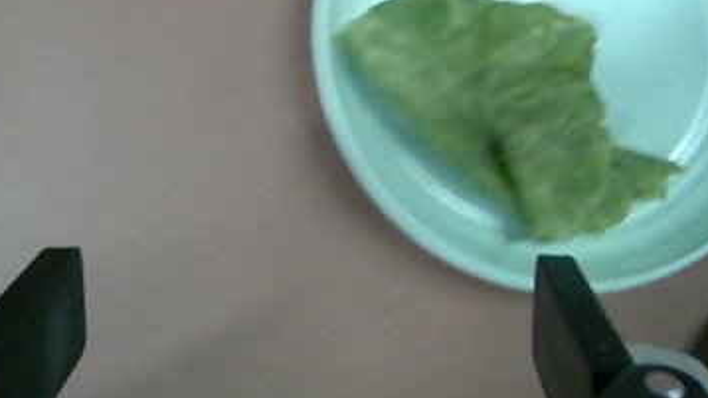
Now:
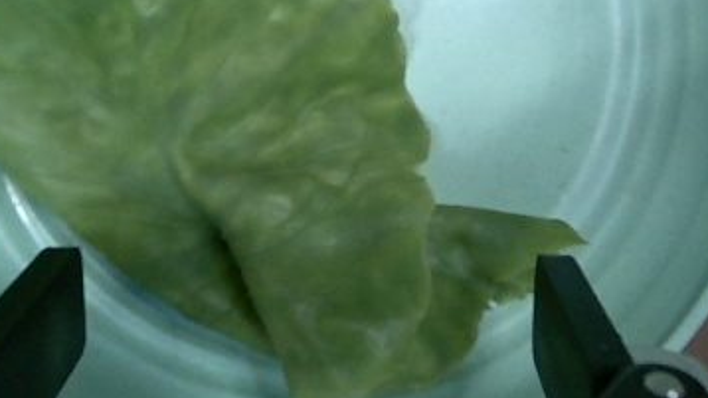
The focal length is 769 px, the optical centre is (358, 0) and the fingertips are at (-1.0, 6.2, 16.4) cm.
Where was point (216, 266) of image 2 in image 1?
[491, 162]
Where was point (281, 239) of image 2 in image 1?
[536, 150]
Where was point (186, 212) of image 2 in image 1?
[480, 132]
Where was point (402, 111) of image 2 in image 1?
[589, 91]
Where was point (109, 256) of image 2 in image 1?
[437, 151]
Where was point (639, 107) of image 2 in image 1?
out of view
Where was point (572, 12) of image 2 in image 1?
[687, 46]
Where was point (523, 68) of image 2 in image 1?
[656, 74]
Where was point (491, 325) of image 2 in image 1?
[634, 210]
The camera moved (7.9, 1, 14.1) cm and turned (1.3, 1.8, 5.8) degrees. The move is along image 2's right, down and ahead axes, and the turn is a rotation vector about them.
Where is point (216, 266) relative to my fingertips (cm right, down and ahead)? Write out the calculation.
In image 1: (491, 162)
Lens distortion: small
Corrected for the turn = (491, 162) rotated by (-1.3, -1.8, -5.8) degrees = (483, 166)
Disparity in x = 483 - 216 = 267 px
Pixels from centre = 483 - 358 = 125 px
Depth = (focal length * move right - pixels from centre * move ahead) / disparity = (769 * 7.9 - 125 * 14.1) / 267 = (6075.1 - 1762.5) / 267 = 4312.6 / 267 = 16.2 cm
Right of the camera = (x - centre x) * depth / focal length = (216 - 358) * 16.2 / 769 = -3.0 cm
Down from the camera = (y - centre y) * depth / focal length = (266 - 0) * 16.2 / 769 = 5.6 cm
Offset = (right, down, depth) - fingertips = (-3.0, 5.6, 16.2) - (-1.0, 6.2, 16.4) = (-2.0, -0.6, -0.2) cm
Would closing now pinch that exact spot? yes
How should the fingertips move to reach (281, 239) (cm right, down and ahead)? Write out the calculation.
In image 1: (536, 150)
Lens distortion: small
Corrected for the turn = (536, 150) rotated by (-1.3, -1.8, -5.8) degrees = (527, 150)
Disparity in x = 527 - 281 = 246 px
Pixels from centre = 527 - 358 = 169 px
Depth = (focal length * move right - pixels from centre * move ahead) / disparity = (769 * 7.9 - 169 * 14.1) / 246 = (6075.1 - 2382.9) / 246 = 3692.2 / 246 = 15.0 cm
Right of the camera = (x - centre x) * depth / focal length = (281 - 358) * 15.0 / 769 = -1.5 cm
Down from the camera = (y - centre y) * depth / focal length = (239 - 0) * 15.0 / 769 = 4.7 cm
Offset = (right, down, depth) - fingertips = (-1.5, 4.7, 15.0) - (-1.0, 6.2, 16.4) = (-0.5, -1.5, -1.4) cm
Would closing now pinch that exact spot? maybe
